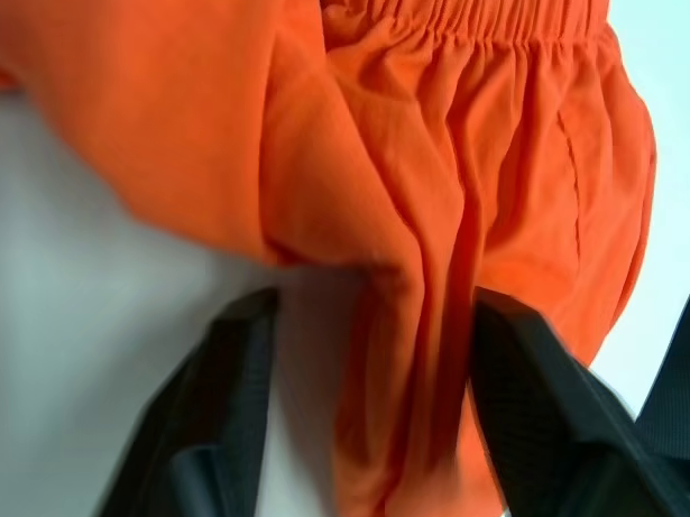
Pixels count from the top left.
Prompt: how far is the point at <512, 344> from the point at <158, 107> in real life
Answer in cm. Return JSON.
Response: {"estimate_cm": 6.7}

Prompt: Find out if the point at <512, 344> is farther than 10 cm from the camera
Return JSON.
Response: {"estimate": false}

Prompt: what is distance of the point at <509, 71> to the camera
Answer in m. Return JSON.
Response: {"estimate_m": 0.108}

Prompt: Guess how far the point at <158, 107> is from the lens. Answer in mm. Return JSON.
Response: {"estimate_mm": 67}

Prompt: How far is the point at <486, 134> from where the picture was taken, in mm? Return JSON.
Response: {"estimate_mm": 106}

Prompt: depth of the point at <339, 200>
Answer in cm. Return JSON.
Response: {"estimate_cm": 7.1}

